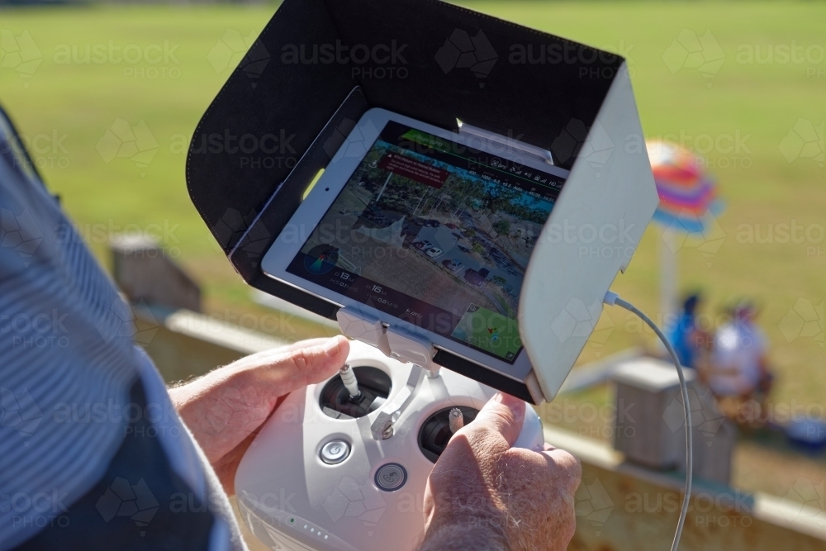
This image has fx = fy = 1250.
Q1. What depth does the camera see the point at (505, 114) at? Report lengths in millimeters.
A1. Approximately 893 millimeters.

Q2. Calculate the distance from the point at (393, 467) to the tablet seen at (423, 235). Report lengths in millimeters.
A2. 166 millimeters

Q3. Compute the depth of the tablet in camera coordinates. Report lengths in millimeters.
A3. 884 millimeters, roughly.

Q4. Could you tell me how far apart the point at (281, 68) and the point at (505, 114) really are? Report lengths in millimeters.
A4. Around 166 millimeters, point to point.

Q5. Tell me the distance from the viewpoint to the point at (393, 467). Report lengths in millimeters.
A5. 888 millimeters, roughly.

